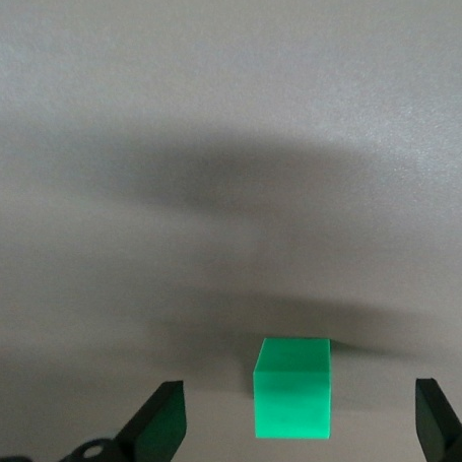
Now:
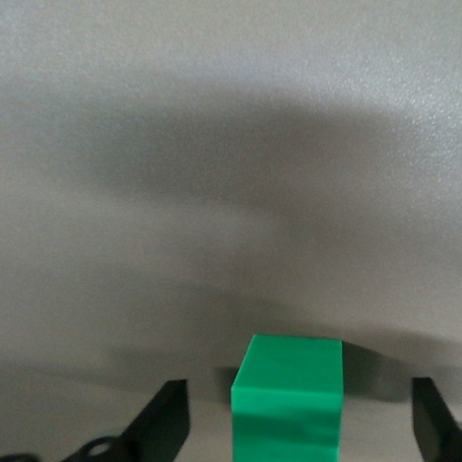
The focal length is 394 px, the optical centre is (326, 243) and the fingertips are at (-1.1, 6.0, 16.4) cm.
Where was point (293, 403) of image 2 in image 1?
[297, 376]
